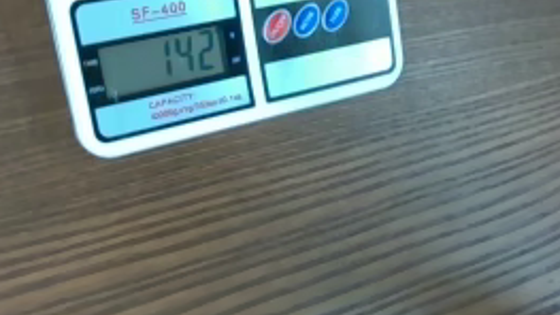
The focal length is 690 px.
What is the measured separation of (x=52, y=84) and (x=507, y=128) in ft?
0.766

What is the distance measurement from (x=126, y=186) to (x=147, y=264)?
0.034m

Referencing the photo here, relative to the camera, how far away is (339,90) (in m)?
0.310

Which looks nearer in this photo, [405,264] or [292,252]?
[292,252]

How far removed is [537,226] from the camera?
14.99 inches

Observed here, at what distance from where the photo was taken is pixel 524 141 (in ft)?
1.229

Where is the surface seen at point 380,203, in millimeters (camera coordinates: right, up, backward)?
(48, -22, -338)

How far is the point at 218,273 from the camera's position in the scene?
0.306m

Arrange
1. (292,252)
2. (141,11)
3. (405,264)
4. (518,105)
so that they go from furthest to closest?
(518,105) > (405,264) > (292,252) > (141,11)

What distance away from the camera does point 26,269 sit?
0.894 ft

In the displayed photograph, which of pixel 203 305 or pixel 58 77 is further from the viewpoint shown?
pixel 203 305

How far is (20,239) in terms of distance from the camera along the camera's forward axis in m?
0.271

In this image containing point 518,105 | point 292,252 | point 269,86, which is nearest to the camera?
point 269,86

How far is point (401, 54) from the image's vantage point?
12.67 inches

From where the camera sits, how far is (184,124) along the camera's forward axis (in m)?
0.280

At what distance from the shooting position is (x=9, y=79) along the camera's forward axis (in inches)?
10.43

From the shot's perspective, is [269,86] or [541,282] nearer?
[269,86]

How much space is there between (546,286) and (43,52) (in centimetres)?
28.8

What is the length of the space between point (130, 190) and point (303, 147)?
0.081 m

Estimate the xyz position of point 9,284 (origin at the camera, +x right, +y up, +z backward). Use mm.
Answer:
(-105, -49, -270)

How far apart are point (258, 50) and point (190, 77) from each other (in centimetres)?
3.2

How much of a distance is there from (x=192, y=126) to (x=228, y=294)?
0.257 feet

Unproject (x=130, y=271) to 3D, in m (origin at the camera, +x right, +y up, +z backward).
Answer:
(-0.062, -0.047, -0.290)
